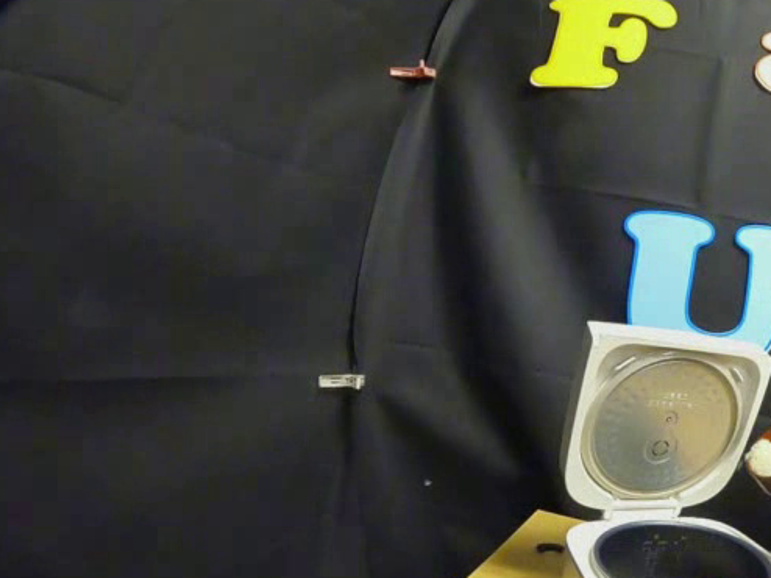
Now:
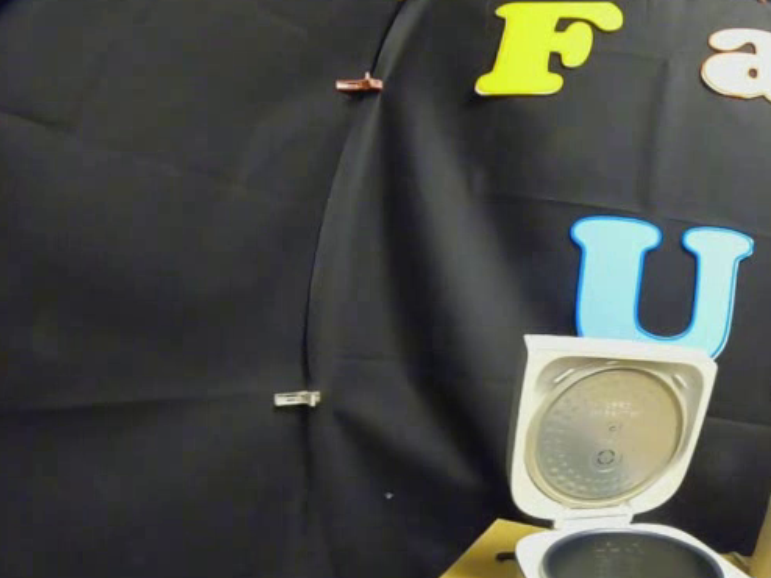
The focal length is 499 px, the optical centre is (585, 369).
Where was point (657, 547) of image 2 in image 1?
[705, 541]
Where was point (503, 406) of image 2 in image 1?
[553, 396]
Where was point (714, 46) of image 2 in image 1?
[766, 46]
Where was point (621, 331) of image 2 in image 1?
[675, 325]
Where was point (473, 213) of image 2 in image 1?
[527, 203]
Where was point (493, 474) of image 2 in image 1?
[539, 463]
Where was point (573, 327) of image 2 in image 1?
[625, 319]
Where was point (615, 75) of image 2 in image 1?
[670, 72]
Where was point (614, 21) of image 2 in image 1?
[667, 18]
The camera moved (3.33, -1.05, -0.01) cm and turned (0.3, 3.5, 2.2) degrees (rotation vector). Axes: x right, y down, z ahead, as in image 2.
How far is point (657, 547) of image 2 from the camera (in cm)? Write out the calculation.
In image 1: (705, 541)
Lens distortion: too large to triangulate
Estimated depth ≈ 58.0 cm
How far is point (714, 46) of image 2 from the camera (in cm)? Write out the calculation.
In image 1: (766, 46)
Lens distortion: too large to triangulate
Estimated depth ≈ 79.0 cm
